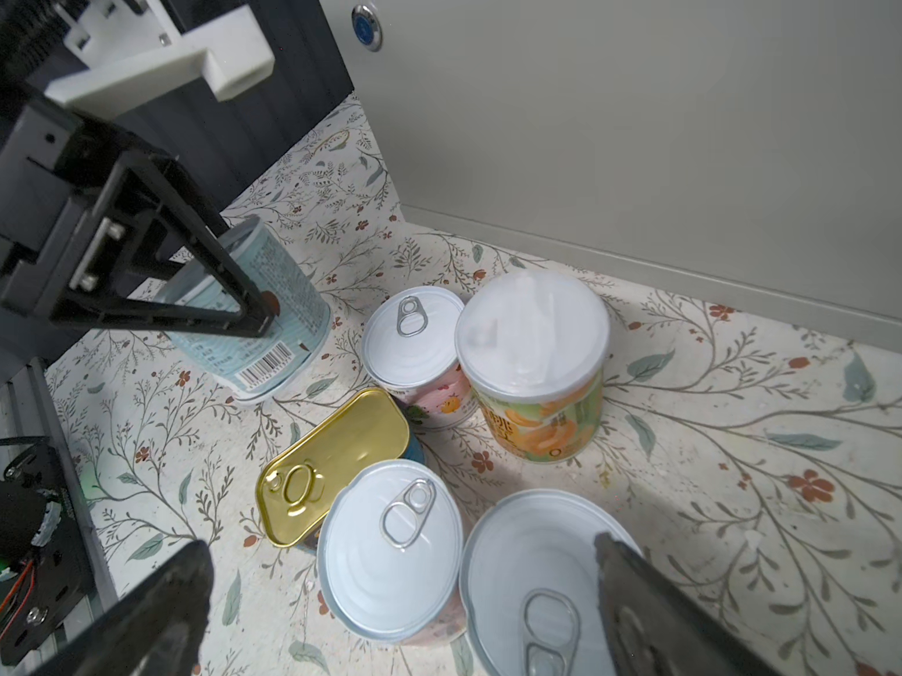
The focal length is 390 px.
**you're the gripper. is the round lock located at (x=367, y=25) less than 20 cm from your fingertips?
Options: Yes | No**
No

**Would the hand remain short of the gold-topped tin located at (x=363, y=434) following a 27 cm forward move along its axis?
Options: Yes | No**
No

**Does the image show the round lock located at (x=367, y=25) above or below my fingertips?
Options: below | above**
above

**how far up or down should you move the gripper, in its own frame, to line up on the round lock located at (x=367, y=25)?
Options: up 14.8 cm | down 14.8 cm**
up 14.8 cm

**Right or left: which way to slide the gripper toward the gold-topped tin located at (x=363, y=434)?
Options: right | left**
left

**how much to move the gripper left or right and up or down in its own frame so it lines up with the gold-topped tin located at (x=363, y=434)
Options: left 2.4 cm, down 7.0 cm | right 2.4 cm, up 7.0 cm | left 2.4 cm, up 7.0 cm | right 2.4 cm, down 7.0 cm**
left 2.4 cm, down 7.0 cm

